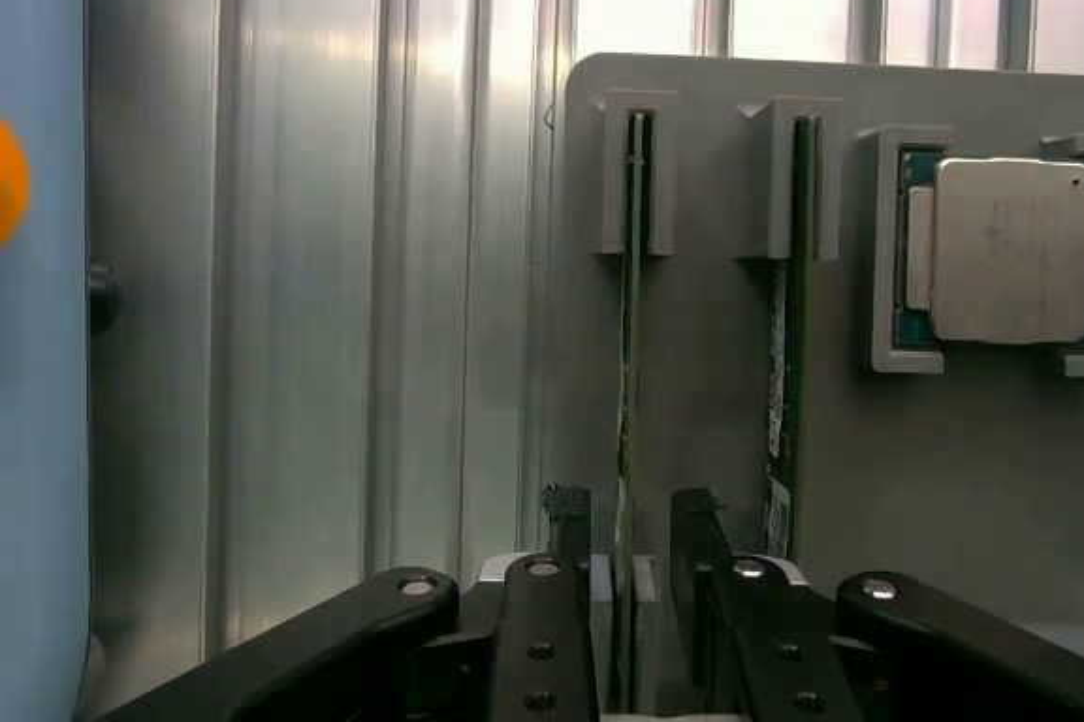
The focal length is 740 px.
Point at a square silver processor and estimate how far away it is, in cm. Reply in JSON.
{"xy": [1009, 247], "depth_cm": 17.1}
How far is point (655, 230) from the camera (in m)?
0.160
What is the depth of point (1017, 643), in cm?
8.5
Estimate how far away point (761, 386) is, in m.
0.183
